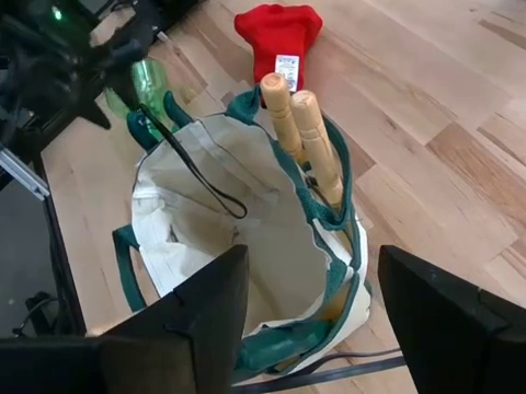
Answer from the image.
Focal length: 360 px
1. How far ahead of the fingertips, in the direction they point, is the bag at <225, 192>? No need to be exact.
Looks like 25 cm.
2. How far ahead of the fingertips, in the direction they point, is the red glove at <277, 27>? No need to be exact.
Looks like 36 cm.
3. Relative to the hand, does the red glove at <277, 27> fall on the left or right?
The red glove at <277, 27>? left.
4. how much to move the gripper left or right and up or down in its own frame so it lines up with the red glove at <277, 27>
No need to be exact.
It's 2 cm to the left and 10 cm up in the gripper's frame.
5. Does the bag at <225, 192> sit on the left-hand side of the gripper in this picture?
Yes.
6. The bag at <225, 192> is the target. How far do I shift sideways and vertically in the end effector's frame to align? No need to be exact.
To line the gripper up with the bag at <225, 192> in its own frame, it should move 7 cm to the left and 7 cm down.
